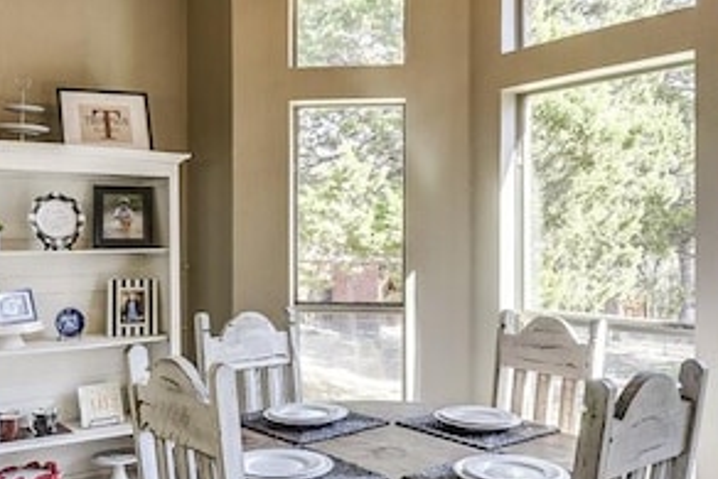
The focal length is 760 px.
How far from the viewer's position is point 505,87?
3.54 m

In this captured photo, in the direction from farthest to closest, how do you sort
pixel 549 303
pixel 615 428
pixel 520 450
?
1. pixel 549 303
2. pixel 520 450
3. pixel 615 428

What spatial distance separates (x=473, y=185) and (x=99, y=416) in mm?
2162

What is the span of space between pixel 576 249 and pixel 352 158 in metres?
1.16

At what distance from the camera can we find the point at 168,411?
165 cm

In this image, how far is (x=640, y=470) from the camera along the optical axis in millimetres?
1569

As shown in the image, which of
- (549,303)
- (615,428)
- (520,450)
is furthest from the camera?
(549,303)

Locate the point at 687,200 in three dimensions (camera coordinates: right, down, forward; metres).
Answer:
(1.25, -0.15, 2.99)

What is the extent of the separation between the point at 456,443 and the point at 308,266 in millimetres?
1737

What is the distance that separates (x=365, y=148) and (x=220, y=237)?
0.86 meters

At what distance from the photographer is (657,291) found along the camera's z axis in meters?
3.08

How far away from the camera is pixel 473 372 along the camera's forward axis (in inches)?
144

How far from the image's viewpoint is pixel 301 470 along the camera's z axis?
1.89m

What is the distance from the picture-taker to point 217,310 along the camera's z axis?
3.88 m

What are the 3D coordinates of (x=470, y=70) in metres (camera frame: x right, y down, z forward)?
(0.53, -0.82, 3.70)

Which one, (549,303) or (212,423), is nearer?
(212,423)

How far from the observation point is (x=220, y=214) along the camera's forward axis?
12.7ft

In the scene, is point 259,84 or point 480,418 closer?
point 480,418

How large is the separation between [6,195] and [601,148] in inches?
108

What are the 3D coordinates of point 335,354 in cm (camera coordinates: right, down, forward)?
(-12, 58, 382)

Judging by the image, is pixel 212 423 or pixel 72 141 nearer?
pixel 212 423

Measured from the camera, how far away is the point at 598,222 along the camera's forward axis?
130 inches

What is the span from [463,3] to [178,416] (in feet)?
8.94
